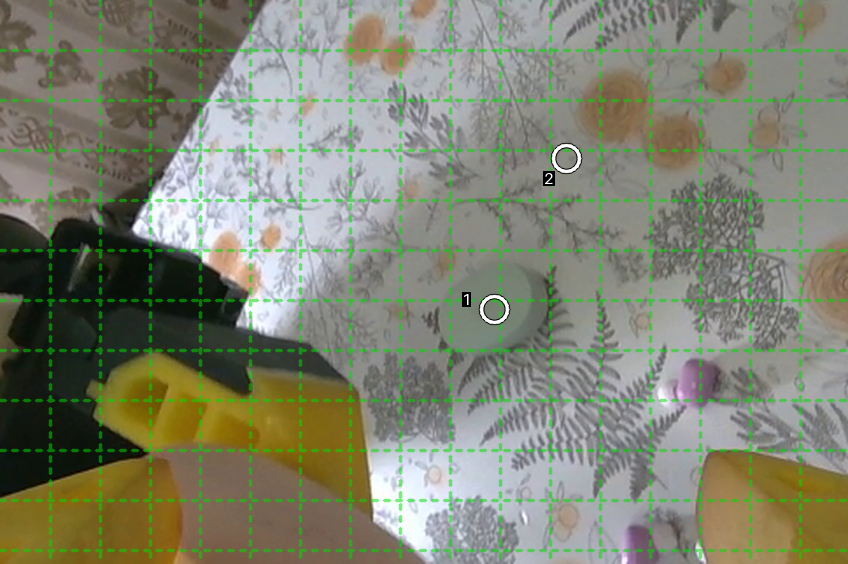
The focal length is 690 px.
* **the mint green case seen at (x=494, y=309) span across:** 4.4 cm
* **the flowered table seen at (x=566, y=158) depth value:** 37.7 cm
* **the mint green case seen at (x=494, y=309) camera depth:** 35.1 cm
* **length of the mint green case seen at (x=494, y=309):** 6.2 cm
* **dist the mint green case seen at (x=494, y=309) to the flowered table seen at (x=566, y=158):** 9.4 cm
